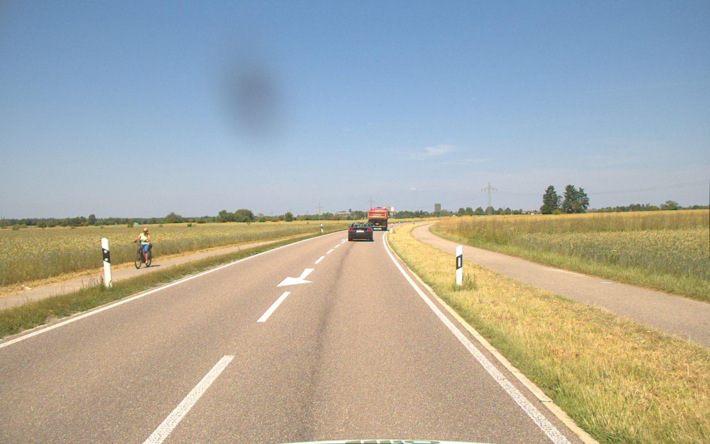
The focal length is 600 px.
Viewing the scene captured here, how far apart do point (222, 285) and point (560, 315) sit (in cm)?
751

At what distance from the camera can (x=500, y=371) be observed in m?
6.10

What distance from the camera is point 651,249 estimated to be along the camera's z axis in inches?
827

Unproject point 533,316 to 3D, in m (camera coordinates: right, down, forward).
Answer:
(2.71, 1.46, 9.34)

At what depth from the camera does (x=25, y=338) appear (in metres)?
7.52

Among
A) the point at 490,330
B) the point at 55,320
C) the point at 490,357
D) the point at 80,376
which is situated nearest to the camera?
the point at 80,376

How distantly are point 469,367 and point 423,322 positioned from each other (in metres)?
2.65

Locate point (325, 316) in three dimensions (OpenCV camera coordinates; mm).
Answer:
(-554, 1488, 9475)

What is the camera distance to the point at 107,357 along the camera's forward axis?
6543mm

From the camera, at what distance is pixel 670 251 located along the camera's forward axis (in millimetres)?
16986

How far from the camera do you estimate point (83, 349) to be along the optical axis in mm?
6908

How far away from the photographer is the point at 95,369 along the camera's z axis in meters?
6.06

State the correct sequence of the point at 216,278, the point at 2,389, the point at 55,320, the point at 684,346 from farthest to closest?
the point at 216,278
the point at 55,320
the point at 684,346
the point at 2,389

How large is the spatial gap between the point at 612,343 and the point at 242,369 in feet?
15.1

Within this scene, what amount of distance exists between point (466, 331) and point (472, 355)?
57.3 inches

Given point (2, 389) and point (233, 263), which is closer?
point (2, 389)

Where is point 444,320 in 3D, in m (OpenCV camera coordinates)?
(1.29, 1.51, 9.24)

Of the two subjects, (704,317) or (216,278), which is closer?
(704,317)

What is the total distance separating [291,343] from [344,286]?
6468 mm

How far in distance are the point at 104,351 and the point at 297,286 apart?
272 inches

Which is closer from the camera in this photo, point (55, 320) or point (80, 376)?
point (80, 376)

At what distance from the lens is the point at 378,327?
8.46m

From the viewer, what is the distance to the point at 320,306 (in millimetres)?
10451
